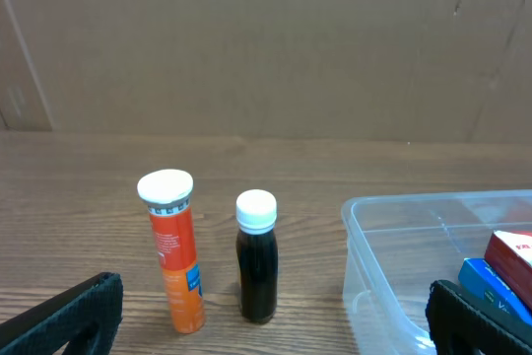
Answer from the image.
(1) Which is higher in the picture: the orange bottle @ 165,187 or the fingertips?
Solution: The orange bottle @ 165,187 is higher in the picture.
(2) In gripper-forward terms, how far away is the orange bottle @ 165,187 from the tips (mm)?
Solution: That'd be 105 mm.
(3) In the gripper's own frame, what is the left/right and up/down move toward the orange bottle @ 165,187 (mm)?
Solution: Move 68 mm to the left and 21 mm down.
